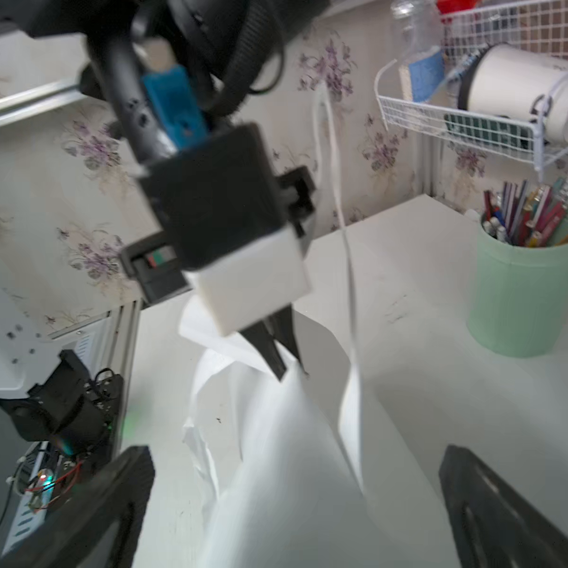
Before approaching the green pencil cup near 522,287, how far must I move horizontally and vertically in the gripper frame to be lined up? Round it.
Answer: 25 cm right, then 7 cm down.
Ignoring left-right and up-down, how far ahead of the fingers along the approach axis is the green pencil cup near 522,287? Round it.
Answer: 25 cm.
